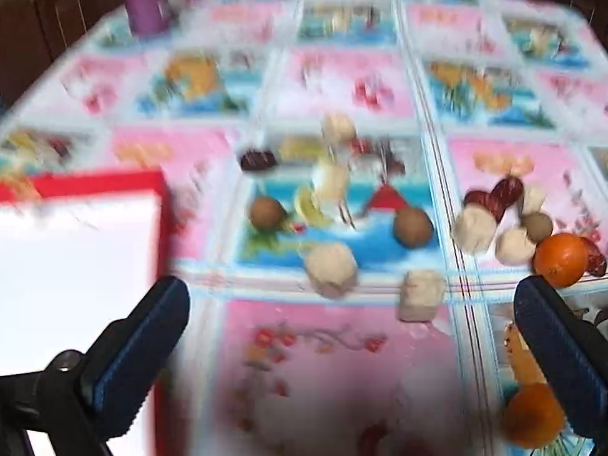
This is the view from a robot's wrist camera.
Left or right: which way does the orange at <560, 256> travel to reach the brown ball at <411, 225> in this shot? Answer: Left.
What 3D move in camera directions (left/right, up/down, forward/back) takes the beige chunk at <474, 231> to the position of the brown ball at <411, 225>? Answer: 3.9cm to the left, 0.4cm up and 0.0cm back.
Is the brown ball too wide to fit in a gripper that opens to 4cm? (yes/no) Answer: No.
